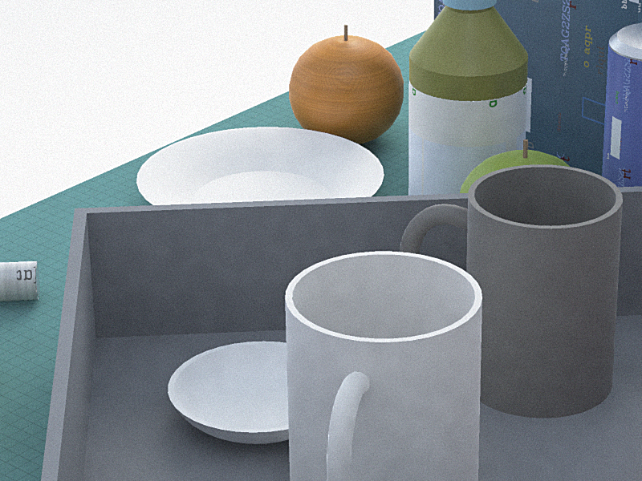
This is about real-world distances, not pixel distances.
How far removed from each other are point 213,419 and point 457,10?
28.9cm

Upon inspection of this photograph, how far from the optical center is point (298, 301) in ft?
2.859

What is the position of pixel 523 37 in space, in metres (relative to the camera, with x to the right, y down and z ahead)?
(0.122, -0.122, 1.195)

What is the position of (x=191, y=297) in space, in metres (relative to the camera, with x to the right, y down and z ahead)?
(-0.067, 0.030, 1.033)

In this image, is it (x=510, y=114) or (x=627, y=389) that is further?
(x=510, y=114)

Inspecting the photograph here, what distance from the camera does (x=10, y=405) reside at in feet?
3.231

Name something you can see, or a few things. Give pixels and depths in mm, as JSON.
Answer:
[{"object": "bowl", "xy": [235, 392], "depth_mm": 979}, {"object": "mug", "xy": [540, 284], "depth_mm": 929}]

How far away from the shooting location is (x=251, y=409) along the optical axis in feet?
3.162

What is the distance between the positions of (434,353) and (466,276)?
0.056 meters

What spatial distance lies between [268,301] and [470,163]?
0.157 meters

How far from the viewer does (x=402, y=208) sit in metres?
1.017

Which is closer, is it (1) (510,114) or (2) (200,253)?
(2) (200,253)

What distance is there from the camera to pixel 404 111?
1.321 metres

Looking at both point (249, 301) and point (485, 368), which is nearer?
point (485, 368)

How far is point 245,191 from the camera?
120.1cm

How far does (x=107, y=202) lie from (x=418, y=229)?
28.5 cm

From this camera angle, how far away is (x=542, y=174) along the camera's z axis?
980 mm

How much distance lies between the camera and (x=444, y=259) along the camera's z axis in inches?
40.61
